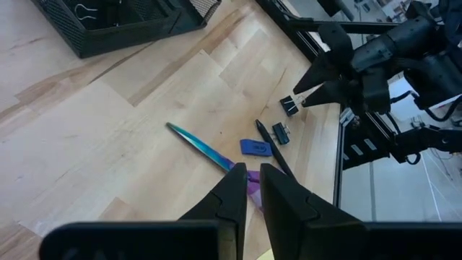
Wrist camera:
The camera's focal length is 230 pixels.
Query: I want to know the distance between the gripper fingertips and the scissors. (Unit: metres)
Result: 0.170 m away.
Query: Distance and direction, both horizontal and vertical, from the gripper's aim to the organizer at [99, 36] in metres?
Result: Go 0.136 m to the left and 0.066 m up.
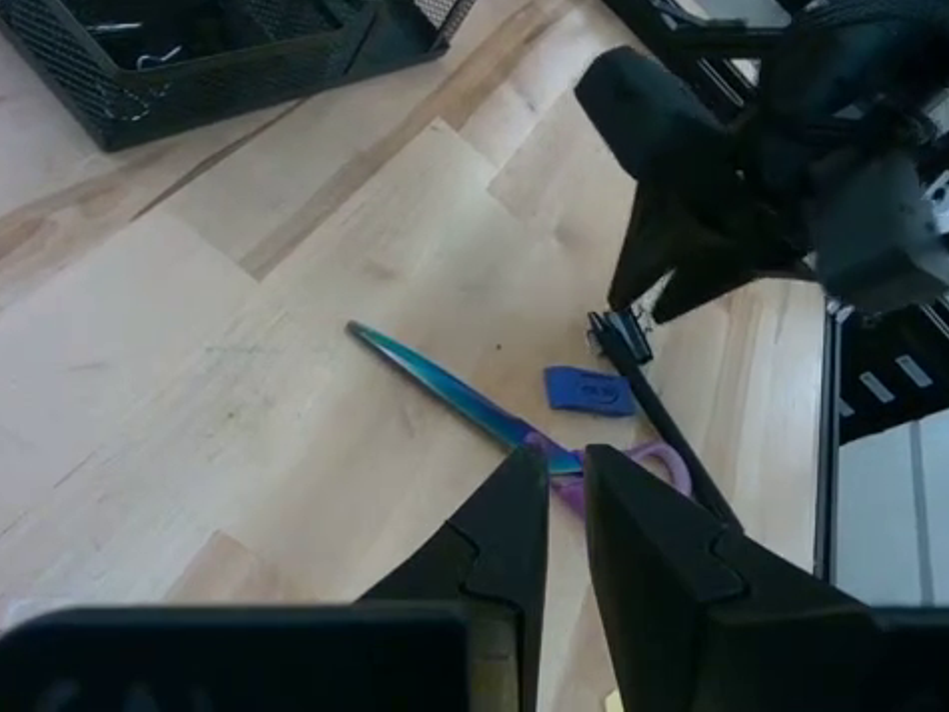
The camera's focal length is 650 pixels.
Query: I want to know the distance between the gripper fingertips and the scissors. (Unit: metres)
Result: 0.165 m away.
